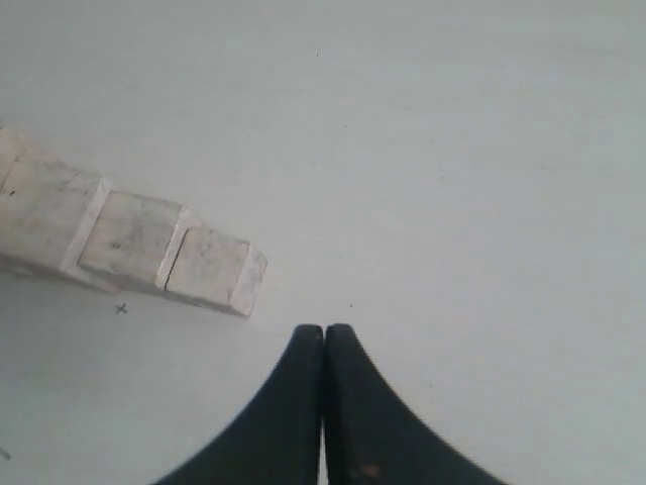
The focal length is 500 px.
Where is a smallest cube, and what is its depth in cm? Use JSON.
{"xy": [218, 270], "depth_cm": 26.9}
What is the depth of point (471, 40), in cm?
36.0
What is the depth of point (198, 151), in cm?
34.7
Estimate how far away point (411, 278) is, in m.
0.294
